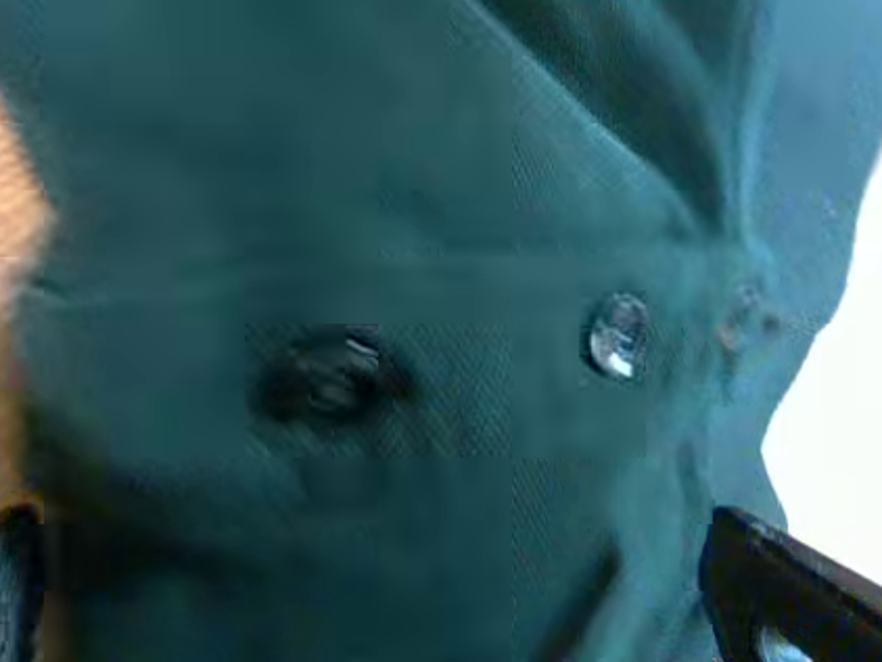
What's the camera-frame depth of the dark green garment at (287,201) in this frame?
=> 0.109 metres
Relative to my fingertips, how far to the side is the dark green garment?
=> left by 0.014 metres
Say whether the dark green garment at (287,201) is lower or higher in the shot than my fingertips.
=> higher
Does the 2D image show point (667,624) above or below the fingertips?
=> below
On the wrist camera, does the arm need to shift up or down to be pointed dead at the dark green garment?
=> up
